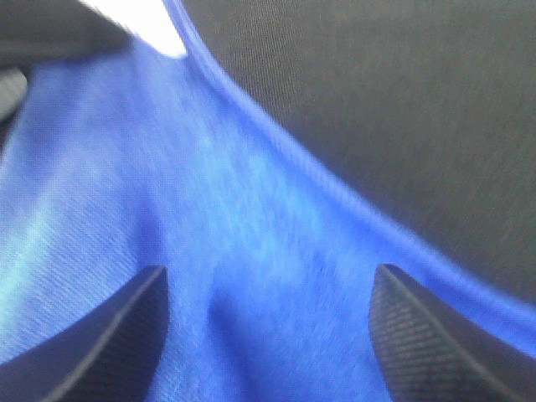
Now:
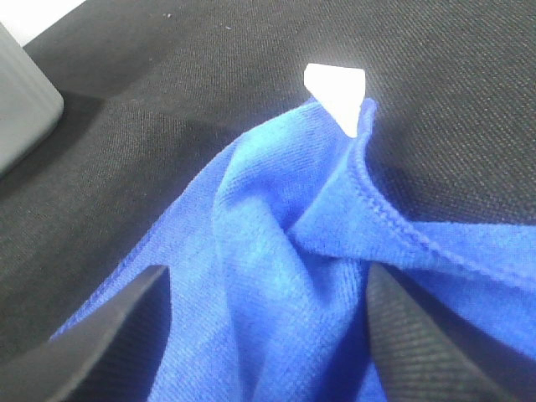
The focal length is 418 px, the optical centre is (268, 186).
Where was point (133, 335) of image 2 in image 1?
on the gripper
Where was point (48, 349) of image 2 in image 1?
on the gripper
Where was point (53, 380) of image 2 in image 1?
on the gripper
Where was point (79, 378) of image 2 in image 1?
on the gripper
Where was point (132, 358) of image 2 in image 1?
on the gripper
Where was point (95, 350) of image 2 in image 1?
on the gripper
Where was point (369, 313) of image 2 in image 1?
on the gripper
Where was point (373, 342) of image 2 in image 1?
on the gripper
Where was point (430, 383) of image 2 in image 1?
on the gripper
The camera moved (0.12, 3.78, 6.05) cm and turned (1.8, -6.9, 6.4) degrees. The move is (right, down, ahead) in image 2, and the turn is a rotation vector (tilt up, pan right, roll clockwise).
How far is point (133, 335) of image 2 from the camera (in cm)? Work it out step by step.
Match in image 1: it moves with the camera, so can't triangulate
Estimated depth ≈ 9.0 cm
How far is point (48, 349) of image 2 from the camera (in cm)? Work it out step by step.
Match in image 1: it moves with the camera, so can't triangulate
Estimated depth ≈ 7.4 cm
